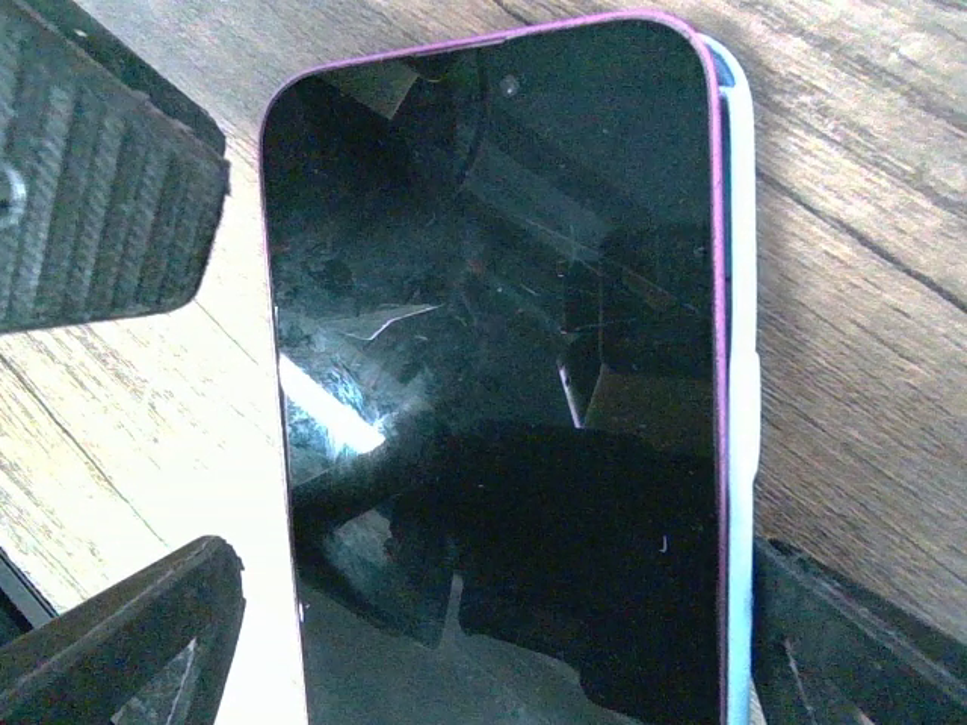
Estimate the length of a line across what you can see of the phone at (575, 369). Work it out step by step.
Real size ≈ 7.4 cm
Endpoints: (280, 376), (756, 366)
Size in the image = √((756 - 280)² + (376 - 366)²) = 476 px
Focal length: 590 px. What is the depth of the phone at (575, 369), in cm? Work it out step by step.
Distance = focal length × real size / size in the image = 590 × 7.4 / 476 = 9.2 cm
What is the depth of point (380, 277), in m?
0.092
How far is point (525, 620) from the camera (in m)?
0.089
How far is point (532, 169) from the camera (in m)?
0.083
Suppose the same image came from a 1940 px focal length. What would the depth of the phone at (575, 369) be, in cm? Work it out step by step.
Distance = focal length × real size / size in the image = 1940 × 7.4 / 476 = 30.2 cm
